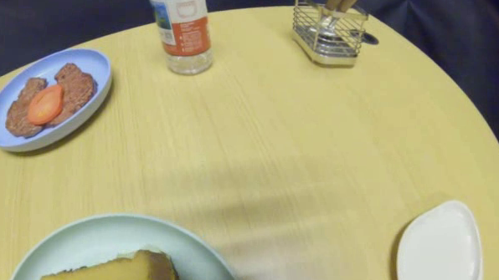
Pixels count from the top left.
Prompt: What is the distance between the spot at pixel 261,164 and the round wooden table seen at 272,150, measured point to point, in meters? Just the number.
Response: 0.023

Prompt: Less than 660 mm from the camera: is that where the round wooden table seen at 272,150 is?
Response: Yes

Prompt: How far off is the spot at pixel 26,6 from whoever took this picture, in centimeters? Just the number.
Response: 36.7

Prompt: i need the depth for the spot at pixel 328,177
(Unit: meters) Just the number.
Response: 0.258

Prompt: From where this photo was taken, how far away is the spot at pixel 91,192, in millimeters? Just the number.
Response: 221

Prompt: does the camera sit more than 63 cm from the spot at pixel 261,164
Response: No

